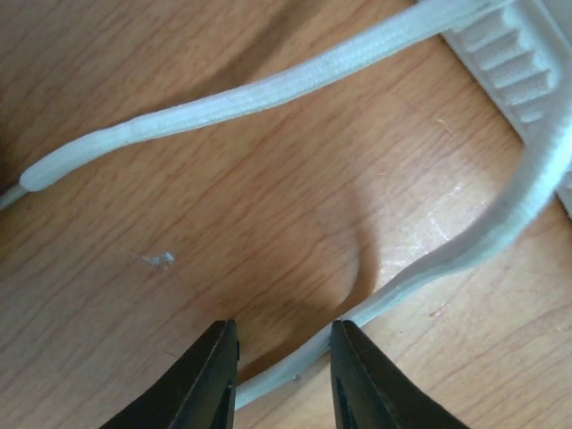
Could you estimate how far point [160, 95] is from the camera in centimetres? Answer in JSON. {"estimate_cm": 8.3}
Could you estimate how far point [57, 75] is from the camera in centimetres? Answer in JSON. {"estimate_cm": 8.1}
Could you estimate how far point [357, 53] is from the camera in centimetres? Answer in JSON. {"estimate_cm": 7.8}
